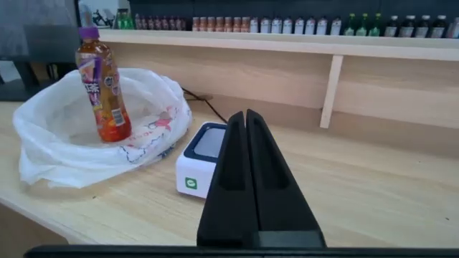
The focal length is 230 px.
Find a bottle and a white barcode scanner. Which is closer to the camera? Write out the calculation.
Bottle: at (102, 85), depth ≈ 44.1 cm
White barcode scanner: at (202, 159), depth ≈ 34.0 cm
Compare the depths: 34.0 < 44.1
Closer: white barcode scanner
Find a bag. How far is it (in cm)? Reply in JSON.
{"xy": [49, 143], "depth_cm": 40.4}
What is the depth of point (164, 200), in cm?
35.5
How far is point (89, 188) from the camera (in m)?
0.376
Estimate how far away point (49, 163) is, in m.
0.382
